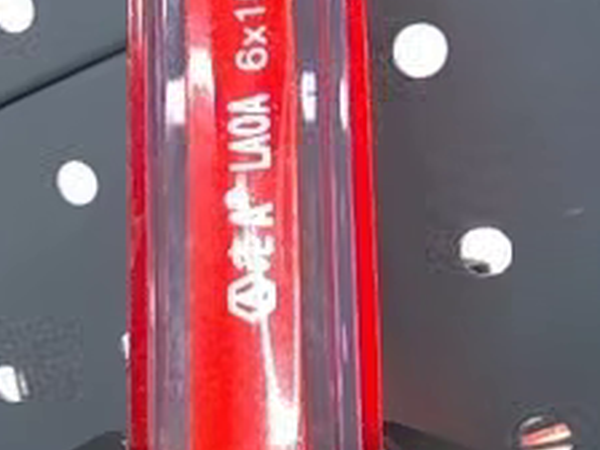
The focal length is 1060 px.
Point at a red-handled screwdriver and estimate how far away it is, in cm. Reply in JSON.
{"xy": [250, 89], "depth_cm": 8.8}
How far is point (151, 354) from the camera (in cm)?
9.3
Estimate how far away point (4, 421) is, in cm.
18.5
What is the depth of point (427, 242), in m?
0.140
